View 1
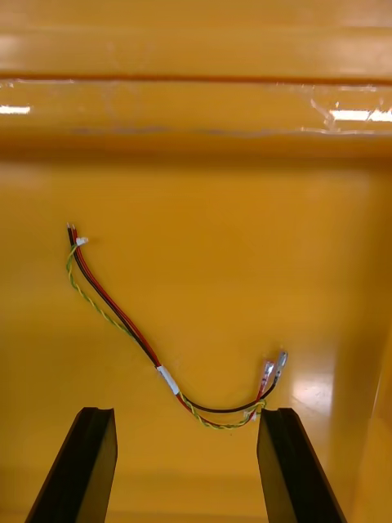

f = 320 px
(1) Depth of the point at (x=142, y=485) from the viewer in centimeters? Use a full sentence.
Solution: The camera sees the point at (x=142, y=485) at a depth of 24.2 centimetres.
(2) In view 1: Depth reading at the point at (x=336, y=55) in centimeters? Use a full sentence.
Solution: Judging by eye, the point at (x=336, y=55) is 10.4 centimetres from the camera.
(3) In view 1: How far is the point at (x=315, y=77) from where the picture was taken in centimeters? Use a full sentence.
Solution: The range from the camera to the point at (x=315, y=77) is 10.6 centimetres.
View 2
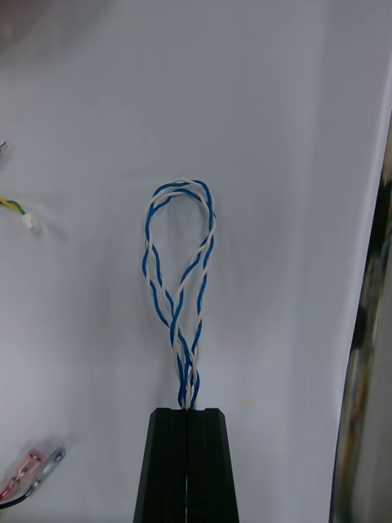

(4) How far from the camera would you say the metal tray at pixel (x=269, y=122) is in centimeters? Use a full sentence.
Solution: The camera sees the metal tray at pixel (x=269, y=122) at a depth of 11.1 centimetres.
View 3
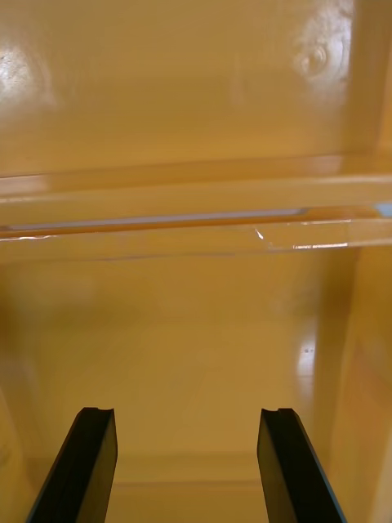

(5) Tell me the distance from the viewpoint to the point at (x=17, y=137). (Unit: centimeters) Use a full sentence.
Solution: The point at (x=17, y=137) has a depth from the camera of 20.9 centimetres.
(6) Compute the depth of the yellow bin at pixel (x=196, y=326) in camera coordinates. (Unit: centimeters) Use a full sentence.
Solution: The yellow bin at pixel (x=196, y=326) sits 25.9 centimetres from the camera.
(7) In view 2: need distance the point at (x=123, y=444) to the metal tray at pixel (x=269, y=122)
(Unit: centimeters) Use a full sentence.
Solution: Going straight from the point at (x=123, y=444) to the metal tray at pixel (x=269, y=122) covers 13.9 centimetres.
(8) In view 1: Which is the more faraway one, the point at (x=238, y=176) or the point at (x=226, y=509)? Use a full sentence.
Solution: When the point at (x=238, y=176) and the point at (x=226, y=509) are compared by camera distance, the farther is the point at (x=226, y=509).
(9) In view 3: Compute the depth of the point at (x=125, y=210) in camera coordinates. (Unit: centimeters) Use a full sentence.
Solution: The camera sees the point at (x=125, y=210) at a depth of 16.1 centimetres.
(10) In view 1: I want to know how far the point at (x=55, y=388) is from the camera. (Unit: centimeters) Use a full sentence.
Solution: The distance between the camera and the point at (x=55, y=388) comes out to 21.8 centimetres.
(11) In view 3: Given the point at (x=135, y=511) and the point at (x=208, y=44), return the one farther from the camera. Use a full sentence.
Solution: Between the point at (x=135, y=511) and the point at (x=208, y=44), the greater distance from the camera belongs to the point at (x=135, y=511).
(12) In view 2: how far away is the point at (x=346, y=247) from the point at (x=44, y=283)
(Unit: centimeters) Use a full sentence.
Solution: The real-world distance between the point at (x=44, y=283) and the point at (x=346, y=247) is approximately 11.4 centimetres.
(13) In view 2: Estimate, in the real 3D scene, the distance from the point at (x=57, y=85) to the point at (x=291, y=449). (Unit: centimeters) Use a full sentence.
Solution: The straight-line distance between the point at (x=57, y=85) and the point at (x=291, y=449) is 16.8 centimetres.
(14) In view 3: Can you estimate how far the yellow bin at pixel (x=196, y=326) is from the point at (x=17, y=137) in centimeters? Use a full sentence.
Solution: The estimated distance from the yellow bin at pixel (x=196, y=326) to the point at (x=17, y=137) is 18.6 centimetres.
